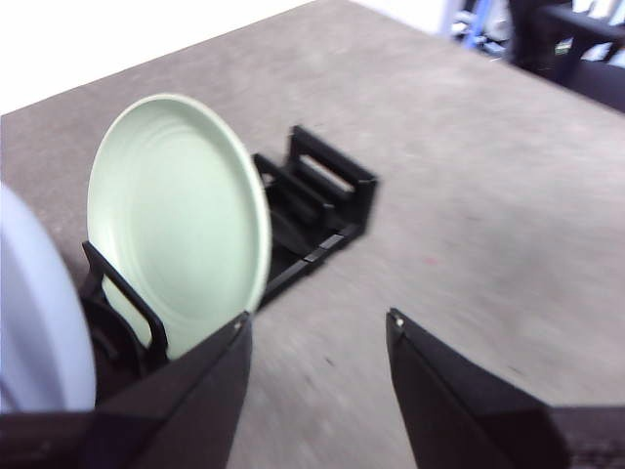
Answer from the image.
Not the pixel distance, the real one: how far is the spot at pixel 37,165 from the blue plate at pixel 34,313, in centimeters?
A string stretched from the spot at pixel 37,165 to the blue plate at pixel 34,313 would measure 37.5 cm.
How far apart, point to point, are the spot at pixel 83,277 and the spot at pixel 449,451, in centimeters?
Measured in 3D, the distance from the spot at pixel 83,277 to the spot at pixel 449,451 is 41.4 cm.
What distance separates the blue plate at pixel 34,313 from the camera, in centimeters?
The blue plate at pixel 34,313 is at a depth of 20.9 cm.
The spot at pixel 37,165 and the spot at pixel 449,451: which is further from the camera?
For the spot at pixel 37,165 versus the spot at pixel 449,451, the deeper object is the spot at pixel 37,165.
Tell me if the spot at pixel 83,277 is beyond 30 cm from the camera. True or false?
true
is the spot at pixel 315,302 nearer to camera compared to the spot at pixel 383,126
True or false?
true
